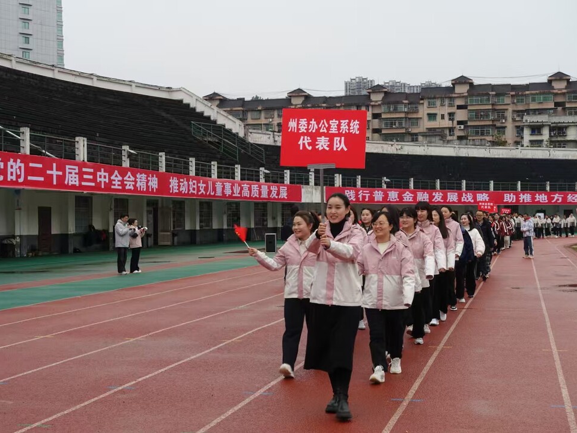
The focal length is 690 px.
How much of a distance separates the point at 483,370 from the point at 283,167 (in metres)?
42.2

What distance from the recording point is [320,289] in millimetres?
5901

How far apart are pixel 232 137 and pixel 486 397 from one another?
3971 centimetres

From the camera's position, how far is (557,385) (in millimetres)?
6644

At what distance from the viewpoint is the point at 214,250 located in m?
31.9

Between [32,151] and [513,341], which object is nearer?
[513,341]

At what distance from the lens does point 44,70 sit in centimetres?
3955

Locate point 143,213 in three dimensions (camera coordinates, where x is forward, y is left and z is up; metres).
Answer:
(33.61, 7.06, 0.15)

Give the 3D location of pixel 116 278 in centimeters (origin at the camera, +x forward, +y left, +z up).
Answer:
(1789, 444, -162)

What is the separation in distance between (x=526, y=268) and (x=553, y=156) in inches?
1783

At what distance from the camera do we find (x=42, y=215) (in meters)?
27.1

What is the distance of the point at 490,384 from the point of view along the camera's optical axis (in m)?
6.70

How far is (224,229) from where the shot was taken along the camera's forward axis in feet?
133

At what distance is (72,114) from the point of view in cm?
3445

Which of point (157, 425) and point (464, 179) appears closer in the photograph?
point (157, 425)

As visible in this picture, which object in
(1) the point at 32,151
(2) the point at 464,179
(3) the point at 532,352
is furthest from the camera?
(2) the point at 464,179

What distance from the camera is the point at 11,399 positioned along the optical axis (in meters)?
6.27

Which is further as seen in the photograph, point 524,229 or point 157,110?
point 157,110

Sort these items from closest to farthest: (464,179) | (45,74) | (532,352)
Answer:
1. (532,352)
2. (45,74)
3. (464,179)

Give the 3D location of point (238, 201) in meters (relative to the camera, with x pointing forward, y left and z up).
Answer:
(42.01, 3.03, 0.91)

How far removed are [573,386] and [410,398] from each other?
165cm

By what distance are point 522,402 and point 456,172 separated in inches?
2219

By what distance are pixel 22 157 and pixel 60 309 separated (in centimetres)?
1020
